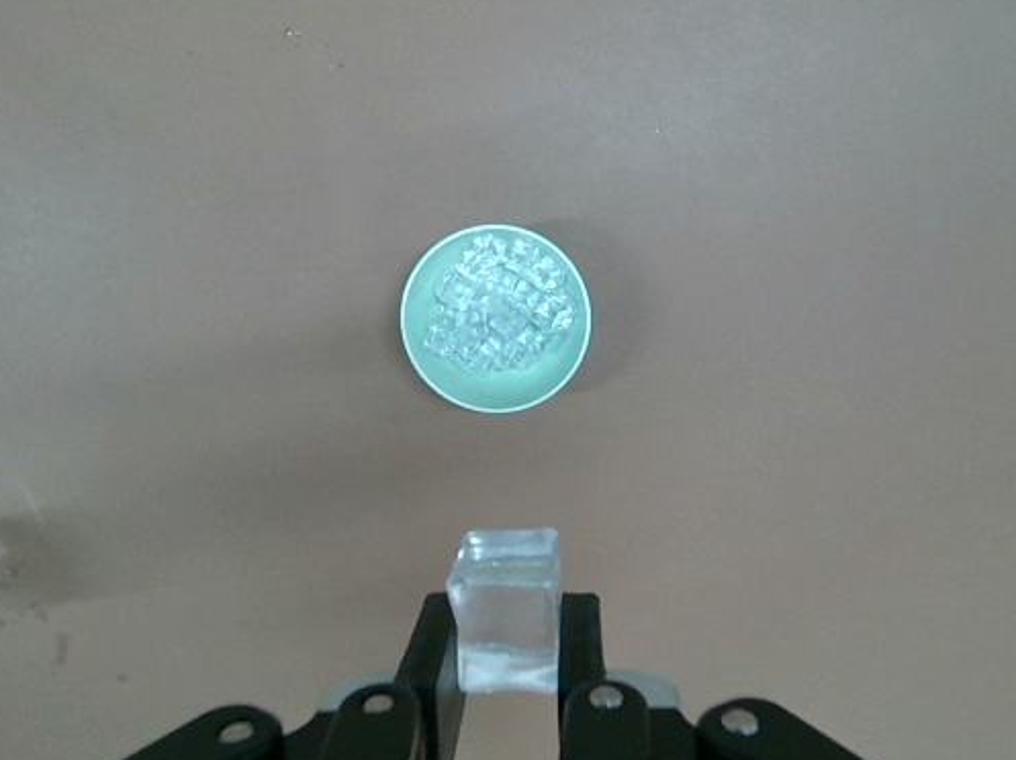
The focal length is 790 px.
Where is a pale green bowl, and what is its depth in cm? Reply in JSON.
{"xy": [505, 391], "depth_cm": 58.2}
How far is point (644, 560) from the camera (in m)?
0.646
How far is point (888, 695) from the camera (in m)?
0.673
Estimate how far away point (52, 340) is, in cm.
60.8
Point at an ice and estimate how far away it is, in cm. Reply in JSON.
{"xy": [505, 579], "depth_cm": 15.0}
